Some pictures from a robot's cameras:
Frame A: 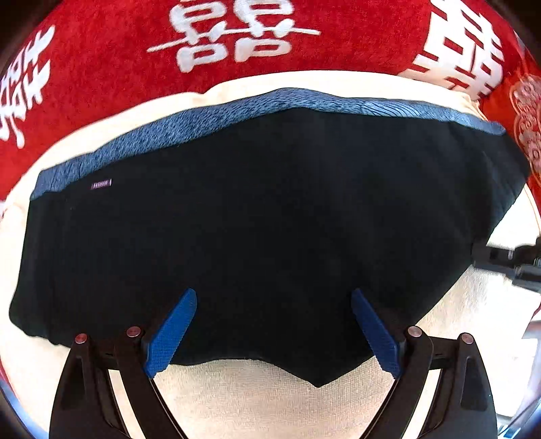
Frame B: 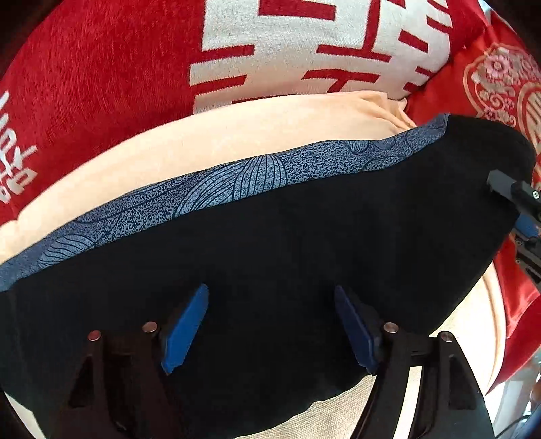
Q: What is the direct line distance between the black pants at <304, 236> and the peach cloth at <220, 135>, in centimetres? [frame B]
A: about 11.7 cm
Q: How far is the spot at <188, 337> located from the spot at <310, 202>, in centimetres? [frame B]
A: about 12.0 cm
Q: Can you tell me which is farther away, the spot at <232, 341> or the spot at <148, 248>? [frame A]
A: the spot at <148, 248>
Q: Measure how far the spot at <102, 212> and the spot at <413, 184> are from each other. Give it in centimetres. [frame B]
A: about 27.7 cm
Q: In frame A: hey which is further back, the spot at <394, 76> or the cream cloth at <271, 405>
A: the spot at <394, 76>
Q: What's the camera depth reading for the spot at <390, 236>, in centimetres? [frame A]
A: about 12.6 cm
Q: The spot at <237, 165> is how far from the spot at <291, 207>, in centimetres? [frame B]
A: about 5.4 cm
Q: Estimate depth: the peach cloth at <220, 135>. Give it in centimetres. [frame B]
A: about 17.1 cm
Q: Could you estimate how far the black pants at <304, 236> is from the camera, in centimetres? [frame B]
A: about 14.3 cm
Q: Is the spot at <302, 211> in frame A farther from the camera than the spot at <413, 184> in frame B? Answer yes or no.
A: no
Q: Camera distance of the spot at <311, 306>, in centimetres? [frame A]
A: about 11.5 cm
